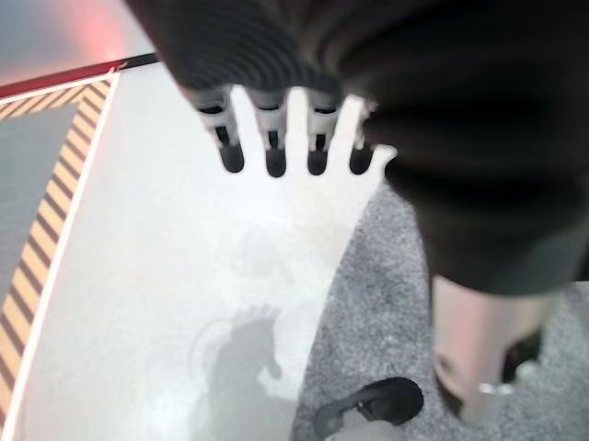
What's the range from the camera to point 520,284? roughly 12.0 centimeters
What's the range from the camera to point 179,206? roughly 73.0 centimeters
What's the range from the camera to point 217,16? roughly 11.8 centimeters
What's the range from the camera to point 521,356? roughly 14.5 centimeters
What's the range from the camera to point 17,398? roughly 56.7 centimeters
